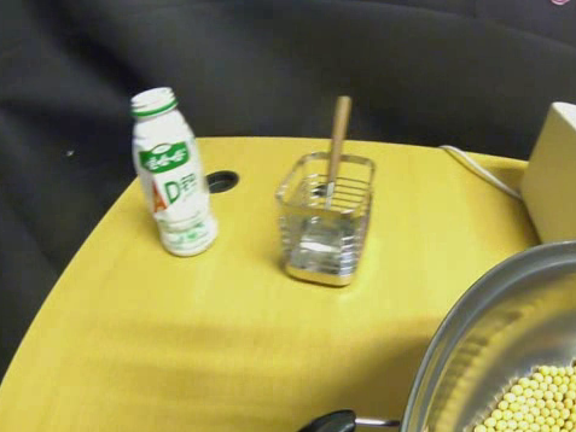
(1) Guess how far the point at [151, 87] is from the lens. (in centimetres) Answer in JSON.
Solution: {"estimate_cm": 64.9}
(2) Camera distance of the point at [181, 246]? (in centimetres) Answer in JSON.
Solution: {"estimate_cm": 40.8}
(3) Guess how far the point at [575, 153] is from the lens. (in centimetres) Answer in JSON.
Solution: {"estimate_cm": 33.6}
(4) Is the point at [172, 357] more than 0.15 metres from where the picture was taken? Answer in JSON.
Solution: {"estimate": true}
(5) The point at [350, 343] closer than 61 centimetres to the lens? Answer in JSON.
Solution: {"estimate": true}
